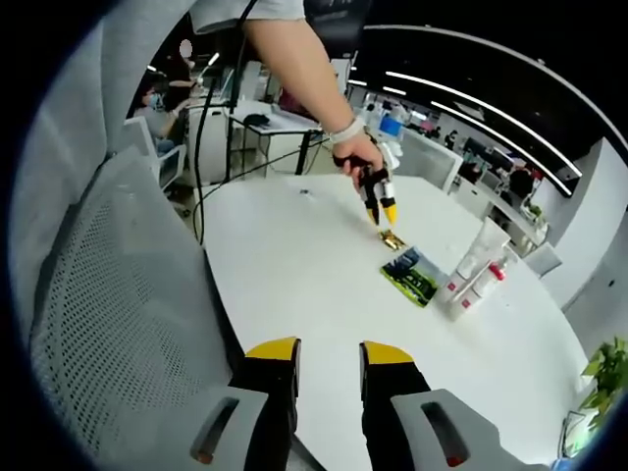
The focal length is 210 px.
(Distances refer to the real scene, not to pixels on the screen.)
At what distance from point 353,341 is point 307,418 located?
12.6 cm

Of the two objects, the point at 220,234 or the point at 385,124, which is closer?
the point at 220,234

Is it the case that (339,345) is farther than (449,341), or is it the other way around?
(449,341)

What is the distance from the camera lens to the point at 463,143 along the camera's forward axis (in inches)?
159.88

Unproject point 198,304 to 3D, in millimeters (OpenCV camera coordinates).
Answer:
(-171, 79, 231)

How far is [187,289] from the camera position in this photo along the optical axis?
22.1cm

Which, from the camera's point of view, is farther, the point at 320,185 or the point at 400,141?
the point at 400,141

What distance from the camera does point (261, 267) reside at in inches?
12.92

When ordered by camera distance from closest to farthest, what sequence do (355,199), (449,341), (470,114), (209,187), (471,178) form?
(449,341)
(209,187)
(355,199)
(471,178)
(470,114)

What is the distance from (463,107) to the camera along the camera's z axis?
11.692 ft

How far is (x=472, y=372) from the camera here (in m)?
0.247

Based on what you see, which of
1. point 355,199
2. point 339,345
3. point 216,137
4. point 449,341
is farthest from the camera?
point 216,137

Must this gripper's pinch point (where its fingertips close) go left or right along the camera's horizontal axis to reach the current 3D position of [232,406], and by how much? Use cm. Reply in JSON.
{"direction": "left", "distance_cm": 4.3}

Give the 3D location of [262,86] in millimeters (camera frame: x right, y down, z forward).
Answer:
(-1633, -4022, 3923)

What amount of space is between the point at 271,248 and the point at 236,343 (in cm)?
18.0

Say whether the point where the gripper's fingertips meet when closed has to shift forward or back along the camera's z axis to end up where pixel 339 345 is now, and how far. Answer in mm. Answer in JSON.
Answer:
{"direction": "forward", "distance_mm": 130}

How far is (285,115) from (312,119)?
17.1 centimetres

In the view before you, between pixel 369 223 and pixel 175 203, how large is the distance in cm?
152.9

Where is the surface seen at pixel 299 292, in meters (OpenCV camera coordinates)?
(-0.042, 0.072, 0.310)

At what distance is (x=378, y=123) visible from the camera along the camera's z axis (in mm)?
2694

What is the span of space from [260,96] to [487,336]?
5.851 meters

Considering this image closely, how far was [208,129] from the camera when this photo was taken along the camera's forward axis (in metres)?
1.283

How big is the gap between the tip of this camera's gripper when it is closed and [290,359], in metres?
0.052

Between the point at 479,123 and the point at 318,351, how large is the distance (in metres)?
6.156

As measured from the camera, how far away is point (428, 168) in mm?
1120

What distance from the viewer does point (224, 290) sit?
277 mm

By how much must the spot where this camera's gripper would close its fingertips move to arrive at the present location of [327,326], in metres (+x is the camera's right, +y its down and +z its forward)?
(-0.011, 0.058, 0.150)
